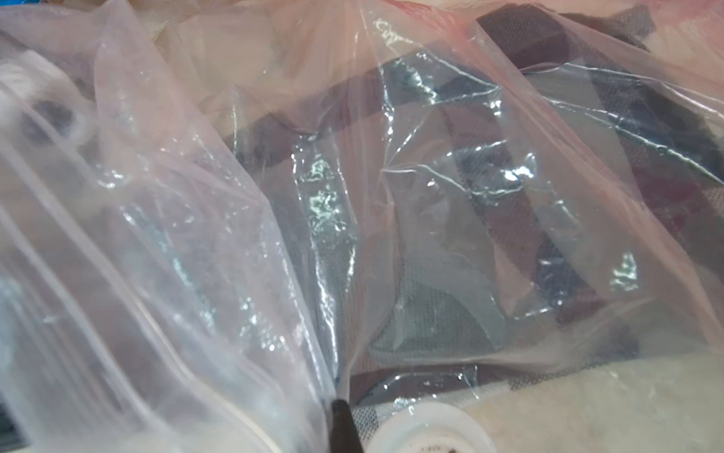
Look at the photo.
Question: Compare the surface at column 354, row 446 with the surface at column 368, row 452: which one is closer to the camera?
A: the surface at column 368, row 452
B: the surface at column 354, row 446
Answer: B

